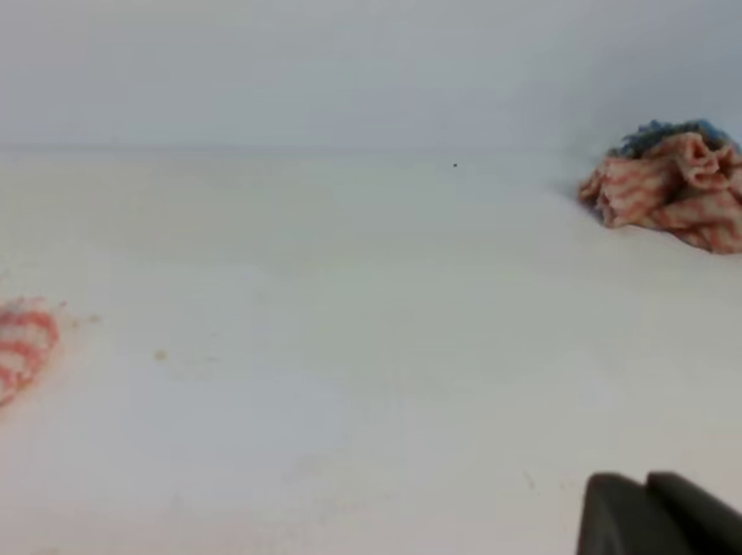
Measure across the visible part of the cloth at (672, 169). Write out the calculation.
Physical span: about 6.8 cm
Endpoints: (658, 229), (681, 134)
Span in the image = sqrt((681 - 658)^2 + (229 - 134)^2) = 98 px
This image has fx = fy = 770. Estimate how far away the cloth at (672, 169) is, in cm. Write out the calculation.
Depth = focal length * physical span / span in the image = 770 * 6.8 / 98 = 53.4 cm
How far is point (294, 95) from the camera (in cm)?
58.0
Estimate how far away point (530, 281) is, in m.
0.49
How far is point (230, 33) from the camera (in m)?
0.54
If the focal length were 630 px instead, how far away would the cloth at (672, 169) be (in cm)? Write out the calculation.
Depth = focal length * physical span / span in the image = 630 * 6.8 / 98 = 43.7 cm
